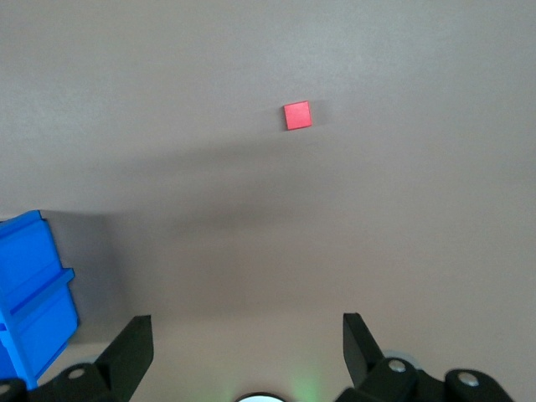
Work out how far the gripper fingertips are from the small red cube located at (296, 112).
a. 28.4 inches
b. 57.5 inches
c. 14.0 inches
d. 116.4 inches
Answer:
c. 14.0 inches
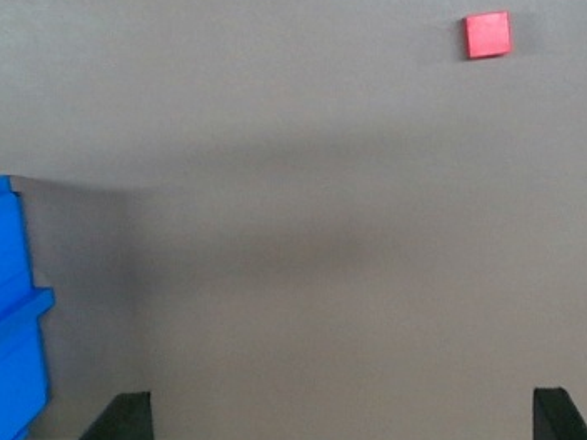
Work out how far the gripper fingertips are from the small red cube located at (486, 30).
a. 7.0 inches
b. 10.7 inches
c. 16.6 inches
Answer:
c. 16.6 inches
